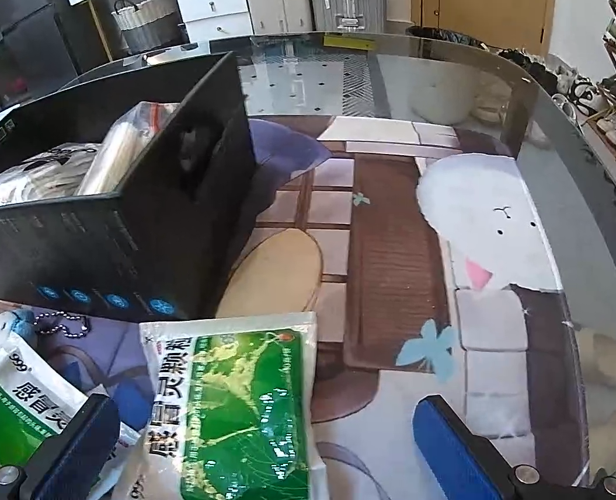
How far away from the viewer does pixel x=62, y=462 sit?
57 mm
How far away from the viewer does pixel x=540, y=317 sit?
137 mm
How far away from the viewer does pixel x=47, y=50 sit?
1484 mm
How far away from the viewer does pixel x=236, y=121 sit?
172 mm
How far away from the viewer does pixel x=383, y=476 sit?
100 mm
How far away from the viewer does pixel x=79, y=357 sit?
131 mm
